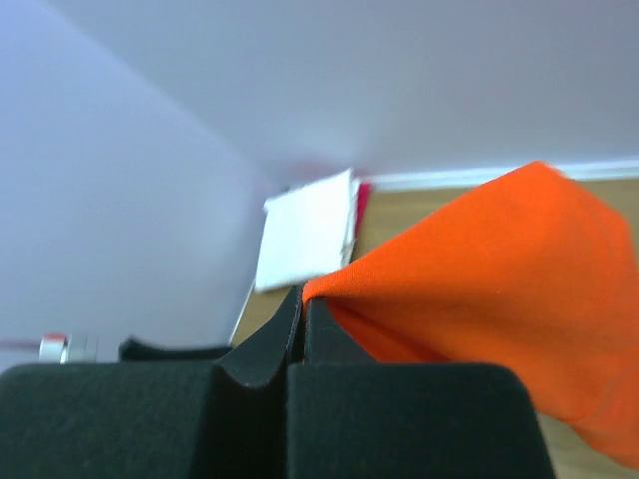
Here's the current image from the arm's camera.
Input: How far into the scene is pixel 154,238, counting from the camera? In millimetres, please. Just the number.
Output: 827
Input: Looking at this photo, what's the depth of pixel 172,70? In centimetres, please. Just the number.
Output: 73.8
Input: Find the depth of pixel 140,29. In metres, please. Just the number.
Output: 0.657
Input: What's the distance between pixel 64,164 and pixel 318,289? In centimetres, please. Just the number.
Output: 74.5
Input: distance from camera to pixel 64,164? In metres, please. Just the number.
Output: 0.698
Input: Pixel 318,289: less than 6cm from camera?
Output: no
